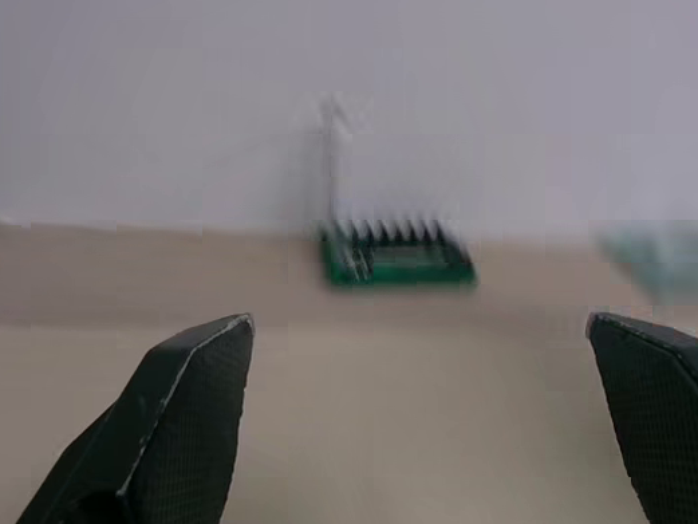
Who's farther from the camera here, pixel (162, 454) or pixel (394, 256)? Reply in plain English. Answer: Pixel (394, 256) lies farther out.
Roughly how much farther back than pixel (678, 418) is pixel (389, 227)? (in meters) Roughly is fine. Reply in plain English. Answer: The gap is 0.55 meters.
From where this photo was taken, how far away is pixel (87, 436)? (in meters) Roughly is fine. Reply in plain English. Answer: 0.06 meters, roughly.
Between pixel (389, 227) and pixel (394, 256), what's the distance? (in meters) Roughly is fine. Reply in plain English. Answer: Roughly 0.08 meters.
How far is pixel (661, 397) from where the picture was taken? (in meters) Roughly is fine. Reply in plain English. Answer: Roughly 0.07 meters from the viewpoint.
What is the true 3D distance from pixel (162, 454) to pixel (133, 387)? (in meters) Roughly is fine. Reply in plain English. Answer: Straight line: 0.01 meters.
